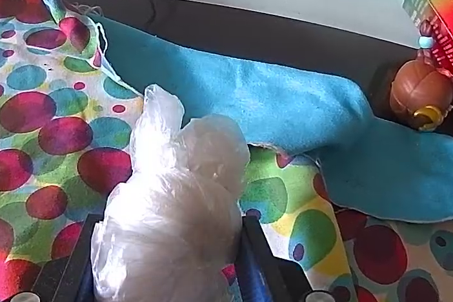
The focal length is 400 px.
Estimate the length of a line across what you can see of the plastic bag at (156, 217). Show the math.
Actual size ≈ 3.6 cm
Endpoints: (105, 210), (239, 229)
Size in the image = √((239 - 105)² + (229 - 210)²) = 135 px
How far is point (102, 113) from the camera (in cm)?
20.9
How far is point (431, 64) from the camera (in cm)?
22.4
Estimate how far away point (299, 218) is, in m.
0.152
